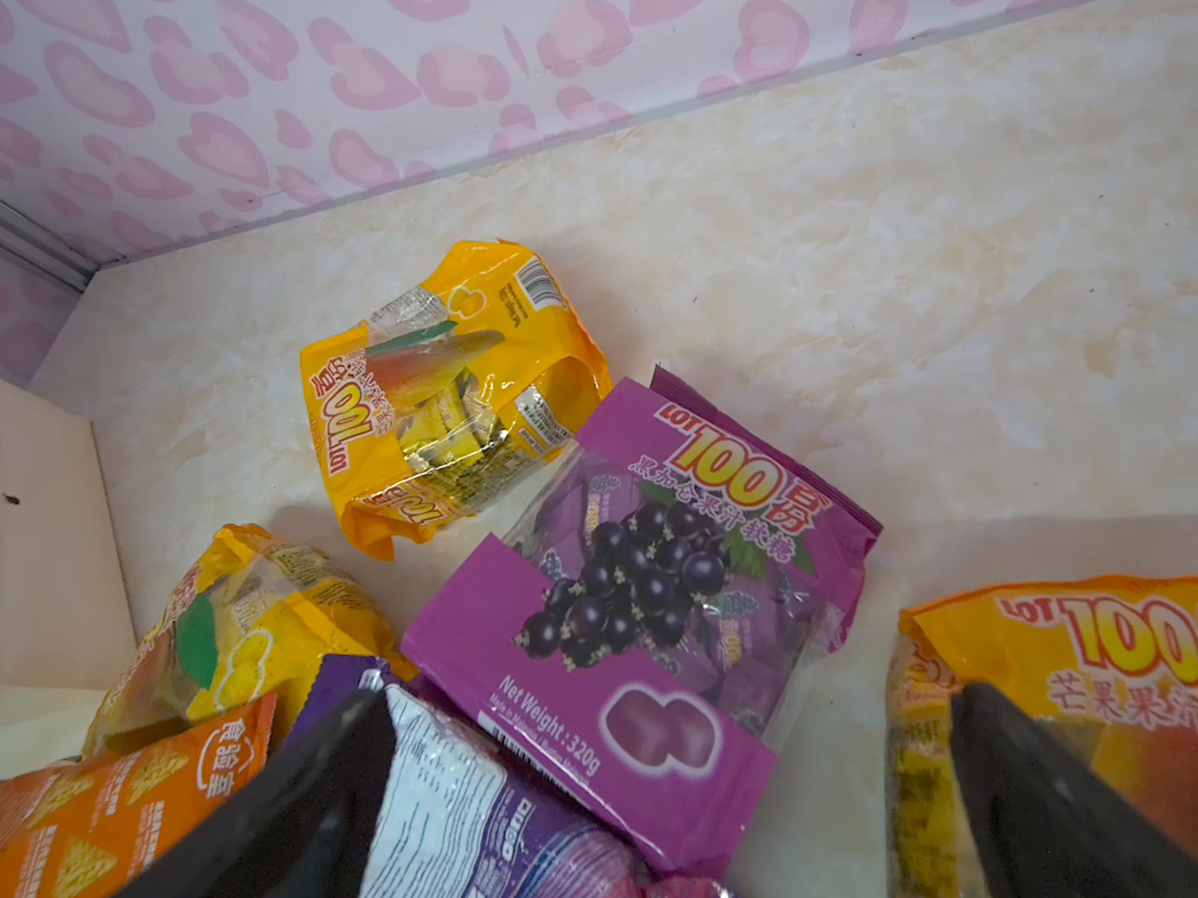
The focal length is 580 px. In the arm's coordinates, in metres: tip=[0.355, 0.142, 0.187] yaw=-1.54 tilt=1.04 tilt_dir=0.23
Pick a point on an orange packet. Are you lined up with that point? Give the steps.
Orange packet: at (57, 833)
Spot straight below the gripper: (770, 739)
Offset right in the image ~ -0.263 m
Offset up in the image ~ -0.026 m
Image right, in the arm's axes = (cos(yaw), sin(yaw)) = (cos(-1.54), sin(-1.54)) = (0.031, -1.000)
Image up, in the arm's axes = (-sin(yaw), cos(yaw)) = (1.000, 0.031)
Move = offset right * image right + offset up * image up = -0.263 * (0.031, -1.000) + (-0.026) * (1.000, 0.031) = (-0.034, 0.262) m
New position = tip + move = (0.355, 0.142) + (-0.034, 0.262) = (0.321, 0.404) m
Length of the move = sqrt((-0.034)**2 + 0.262**2) = 0.264 m
Lined up (within 0.02 m)? 0.264 >= 0.02, so no
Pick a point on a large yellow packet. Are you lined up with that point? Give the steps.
Large yellow packet: at (463, 382)
Spot straight below the gripper: (770, 739)
Offset right in the image ~ -0.144 m
Offset up in the image ~ 0.153 m
Image right, in the arm's axes = (cos(yaw), sin(yaw)) = (cos(-1.54), sin(-1.54)) = (0.031, -1.000)
Image up, in the arm's axes = (-sin(yaw), cos(yaw)) = (1.000, 0.031)
Move = offset right * image right + offset up * image up = -0.144 * (0.031, -1.000) + 0.153 * (1.000, 0.031) = (0.149, 0.149) m
New position = tip + move = (0.355, 0.142) + (0.149, 0.149) = (0.504, 0.291) m
Length of the move = sqrt(0.149**2 + 0.149**2) = 0.211 m
Lined up (within 0.02 m)? 0.211 >= 0.02, so no
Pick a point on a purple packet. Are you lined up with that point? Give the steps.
Purple packet: at (623, 636)
Spot straight below the gripper: (770, 739)
Offset right in the image ~ -0.047 m
Offset up in the image ~ 0.029 m
Image right, in the arm's axes = (cos(yaw), sin(yaw)) = (cos(-1.54), sin(-1.54)) = (0.031, -1.000)
Image up, in the arm's axes = (-sin(yaw), cos(yaw)) = (1.000, 0.031)
Move = offset right * image right + offset up * image up = -0.047 * (0.031, -1.000) + 0.029 * (1.000, 0.031) = (0.028, 0.048) m
New position = tip + move = (0.355, 0.142) + (0.028, 0.048) = (0.383, 0.190) m
Length of the move = sqrt(0.028**2 + 0.048**2) = 0.056 m
Lined up (within 0.02 m)? 0.056 >= 0.02, so no
